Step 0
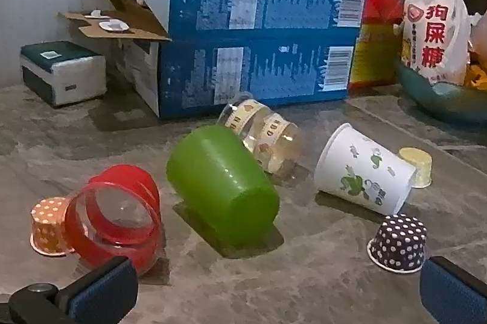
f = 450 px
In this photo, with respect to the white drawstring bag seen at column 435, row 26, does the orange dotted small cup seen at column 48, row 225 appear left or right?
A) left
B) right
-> A)
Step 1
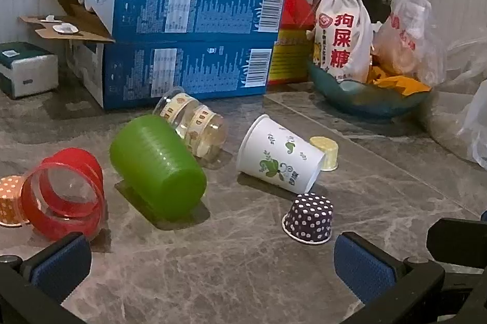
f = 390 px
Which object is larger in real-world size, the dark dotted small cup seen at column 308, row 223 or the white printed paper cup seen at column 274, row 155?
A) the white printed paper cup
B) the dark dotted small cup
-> A)
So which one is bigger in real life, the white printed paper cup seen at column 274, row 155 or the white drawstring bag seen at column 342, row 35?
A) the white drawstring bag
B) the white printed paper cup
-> A)
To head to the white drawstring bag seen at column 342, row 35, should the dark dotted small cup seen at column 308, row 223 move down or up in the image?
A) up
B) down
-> A)
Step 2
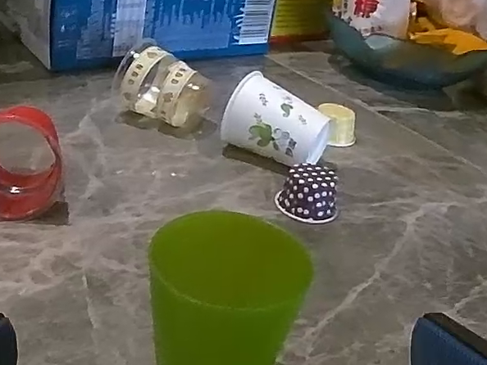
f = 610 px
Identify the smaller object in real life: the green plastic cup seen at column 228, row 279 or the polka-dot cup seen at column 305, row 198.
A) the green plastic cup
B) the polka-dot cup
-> B)
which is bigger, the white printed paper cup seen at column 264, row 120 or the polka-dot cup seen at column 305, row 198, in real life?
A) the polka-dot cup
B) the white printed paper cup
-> B)
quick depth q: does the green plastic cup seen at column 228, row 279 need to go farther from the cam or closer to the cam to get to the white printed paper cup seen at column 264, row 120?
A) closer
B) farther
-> B)
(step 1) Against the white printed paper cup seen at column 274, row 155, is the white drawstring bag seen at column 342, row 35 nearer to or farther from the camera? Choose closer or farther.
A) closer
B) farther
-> B)
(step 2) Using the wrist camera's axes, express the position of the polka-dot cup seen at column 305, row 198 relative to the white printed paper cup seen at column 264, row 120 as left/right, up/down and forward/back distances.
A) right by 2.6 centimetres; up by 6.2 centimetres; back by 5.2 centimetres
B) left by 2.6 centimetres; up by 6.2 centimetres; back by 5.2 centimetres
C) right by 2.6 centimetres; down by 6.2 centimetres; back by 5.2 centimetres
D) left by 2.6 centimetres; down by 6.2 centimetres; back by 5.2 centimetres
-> C)
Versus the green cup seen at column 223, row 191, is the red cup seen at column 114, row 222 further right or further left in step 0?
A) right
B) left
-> B)
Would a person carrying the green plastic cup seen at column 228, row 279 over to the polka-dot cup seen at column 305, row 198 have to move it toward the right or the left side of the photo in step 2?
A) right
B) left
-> A)
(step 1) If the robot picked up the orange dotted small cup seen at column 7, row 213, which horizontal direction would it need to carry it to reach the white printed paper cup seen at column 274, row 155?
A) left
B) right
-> B)
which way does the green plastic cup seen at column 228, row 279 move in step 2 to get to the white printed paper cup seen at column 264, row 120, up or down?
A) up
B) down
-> A)
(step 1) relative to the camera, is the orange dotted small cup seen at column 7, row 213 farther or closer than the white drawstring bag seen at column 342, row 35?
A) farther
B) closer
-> B)
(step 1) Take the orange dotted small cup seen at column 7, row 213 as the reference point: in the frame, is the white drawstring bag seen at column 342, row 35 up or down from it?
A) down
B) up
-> B)
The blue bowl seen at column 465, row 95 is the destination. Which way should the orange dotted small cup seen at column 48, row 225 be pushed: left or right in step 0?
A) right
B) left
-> A)
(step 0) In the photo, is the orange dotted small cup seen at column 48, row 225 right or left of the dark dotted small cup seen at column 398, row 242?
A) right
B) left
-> B)
